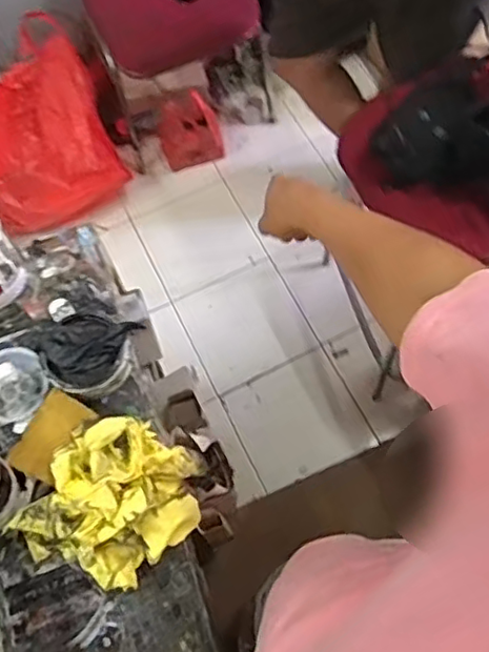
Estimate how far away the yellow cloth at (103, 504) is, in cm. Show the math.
Edge pixels: (138, 418), (37, 564)
Actual size ≈ 19.2 cm
Size in the image = √((138 - 37)² + (564 - 418)²) = 178 px
Focal length ≈ 640 px
Distance = focal length × actual size / size in the image = 640 × 19.2 / 178 = 69.0 cm
